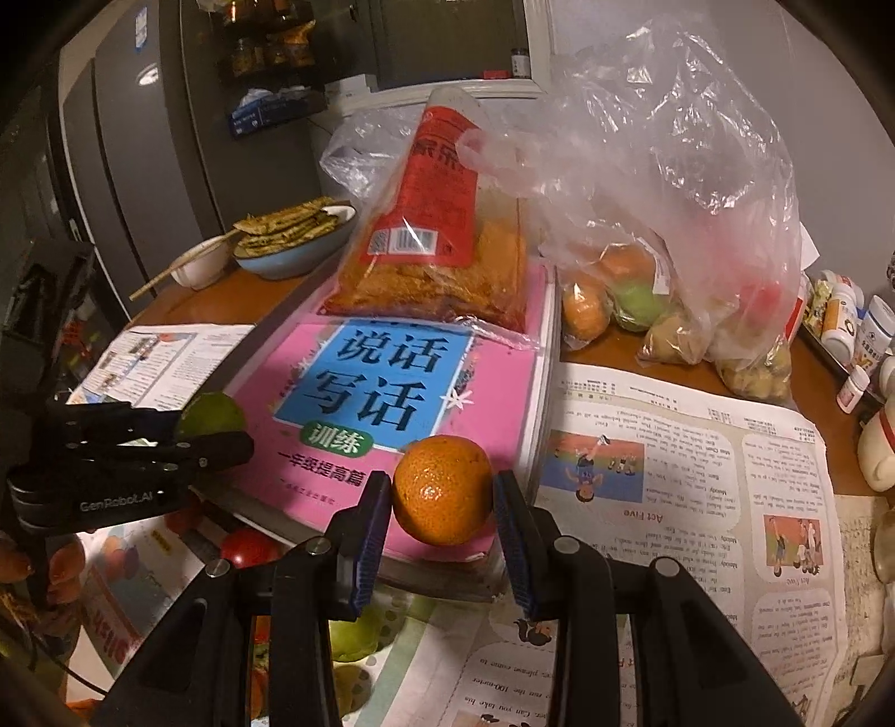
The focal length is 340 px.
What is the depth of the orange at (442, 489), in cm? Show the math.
True span ≈ 3.9 cm
Endpoints: (442, 435), (442, 545)
Span in the image = 545 - 435 = 110 px
Depth = focal length · true span / span in the image = 340 · 3.9 / 110 = 12.1 cm
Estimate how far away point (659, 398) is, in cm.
20.6
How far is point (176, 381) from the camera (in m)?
0.275
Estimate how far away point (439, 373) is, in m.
0.229
